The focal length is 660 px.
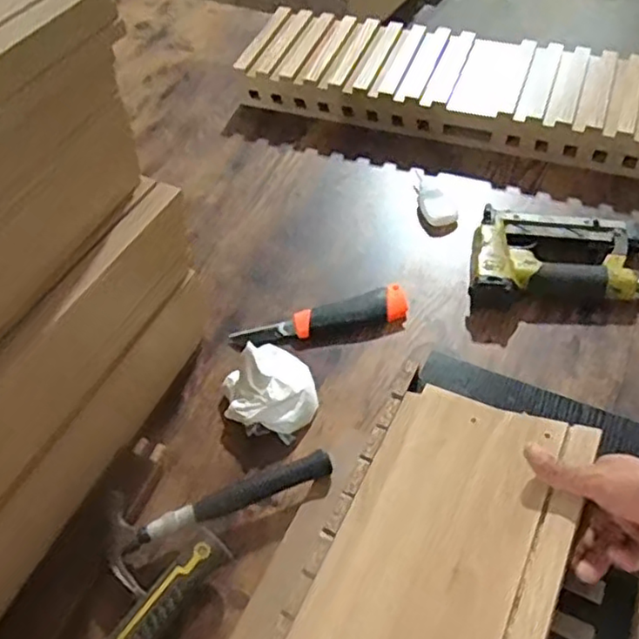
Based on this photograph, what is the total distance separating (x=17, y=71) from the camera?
418 millimetres

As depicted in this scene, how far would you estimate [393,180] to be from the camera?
872 millimetres

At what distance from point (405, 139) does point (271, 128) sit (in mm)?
198

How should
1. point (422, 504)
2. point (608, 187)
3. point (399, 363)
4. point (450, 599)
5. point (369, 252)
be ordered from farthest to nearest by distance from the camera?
1. point (608, 187)
2. point (369, 252)
3. point (399, 363)
4. point (422, 504)
5. point (450, 599)

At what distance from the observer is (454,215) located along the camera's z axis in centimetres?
81.8

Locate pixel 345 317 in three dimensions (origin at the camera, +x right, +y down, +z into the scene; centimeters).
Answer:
(2.8, -0.2, 72.4)

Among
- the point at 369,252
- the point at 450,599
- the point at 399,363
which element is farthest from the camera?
the point at 369,252

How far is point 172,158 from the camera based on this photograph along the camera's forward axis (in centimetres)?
92.8

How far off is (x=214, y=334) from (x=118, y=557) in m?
0.272

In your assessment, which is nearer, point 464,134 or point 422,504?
point 422,504

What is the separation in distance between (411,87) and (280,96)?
201 millimetres

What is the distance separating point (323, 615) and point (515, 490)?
17.9cm

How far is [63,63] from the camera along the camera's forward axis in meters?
0.434

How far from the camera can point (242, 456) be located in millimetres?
642

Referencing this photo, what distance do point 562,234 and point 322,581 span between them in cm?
49.1

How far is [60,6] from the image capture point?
409 millimetres

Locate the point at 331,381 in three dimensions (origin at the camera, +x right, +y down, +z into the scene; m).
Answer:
(0.012, 0.065, 0.688)

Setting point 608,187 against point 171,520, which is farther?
point 608,187

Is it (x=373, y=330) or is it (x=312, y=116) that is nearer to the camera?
(x=373, y=330)

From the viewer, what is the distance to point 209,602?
0.559 meters

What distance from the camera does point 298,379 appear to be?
0.663 metres

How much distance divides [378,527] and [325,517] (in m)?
0.052

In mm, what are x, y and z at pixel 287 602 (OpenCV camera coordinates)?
(-25, 224, 522)
